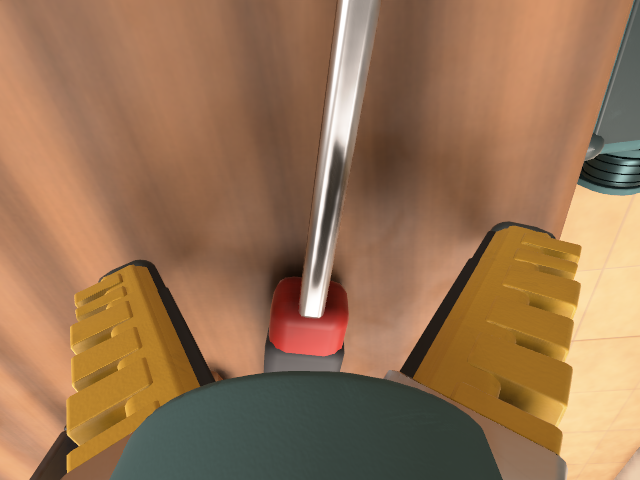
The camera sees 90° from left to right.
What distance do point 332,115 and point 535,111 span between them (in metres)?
0.071

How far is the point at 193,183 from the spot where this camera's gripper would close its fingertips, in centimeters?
5.8

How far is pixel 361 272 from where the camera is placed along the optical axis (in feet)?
0.459

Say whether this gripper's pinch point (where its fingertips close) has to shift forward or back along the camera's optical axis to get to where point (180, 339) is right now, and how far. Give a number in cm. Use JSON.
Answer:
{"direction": "back", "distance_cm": 3.8}

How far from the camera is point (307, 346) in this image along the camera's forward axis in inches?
5.02

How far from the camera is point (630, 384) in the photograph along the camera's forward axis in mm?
1338

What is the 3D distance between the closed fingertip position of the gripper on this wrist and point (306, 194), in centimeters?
3.1

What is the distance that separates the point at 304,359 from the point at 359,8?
0.117 metres

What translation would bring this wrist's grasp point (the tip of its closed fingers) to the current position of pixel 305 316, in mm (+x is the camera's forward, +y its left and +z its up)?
(3, 5, -15)

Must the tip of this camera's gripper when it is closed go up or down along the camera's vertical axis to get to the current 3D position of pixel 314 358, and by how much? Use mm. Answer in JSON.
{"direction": "down", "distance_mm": 35}

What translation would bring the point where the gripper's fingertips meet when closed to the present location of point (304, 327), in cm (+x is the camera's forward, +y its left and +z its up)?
(0.4, 0.6, -2.0)

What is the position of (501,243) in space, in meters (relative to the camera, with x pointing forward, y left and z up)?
(0.092, -0.052, -0.001)

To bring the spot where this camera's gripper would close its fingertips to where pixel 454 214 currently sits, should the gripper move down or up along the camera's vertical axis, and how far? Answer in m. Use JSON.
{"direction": "up", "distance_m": 0.023}

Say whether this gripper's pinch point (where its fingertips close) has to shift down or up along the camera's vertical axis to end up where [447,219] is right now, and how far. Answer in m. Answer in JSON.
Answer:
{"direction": "up", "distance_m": 0.021}

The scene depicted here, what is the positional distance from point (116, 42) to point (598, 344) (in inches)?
64.64

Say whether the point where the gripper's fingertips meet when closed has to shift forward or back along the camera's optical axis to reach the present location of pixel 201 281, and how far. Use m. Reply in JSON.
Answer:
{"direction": "forward", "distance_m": 0.027}

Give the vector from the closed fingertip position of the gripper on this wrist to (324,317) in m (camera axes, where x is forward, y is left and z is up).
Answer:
(0.004, -0.002, -0.016)

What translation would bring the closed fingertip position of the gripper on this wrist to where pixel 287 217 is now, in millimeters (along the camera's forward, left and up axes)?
(8, 13, 22)

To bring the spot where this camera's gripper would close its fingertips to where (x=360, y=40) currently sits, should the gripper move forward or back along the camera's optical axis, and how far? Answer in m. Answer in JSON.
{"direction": "back", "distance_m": 0.045}

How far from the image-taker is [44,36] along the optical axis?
0.095 metres
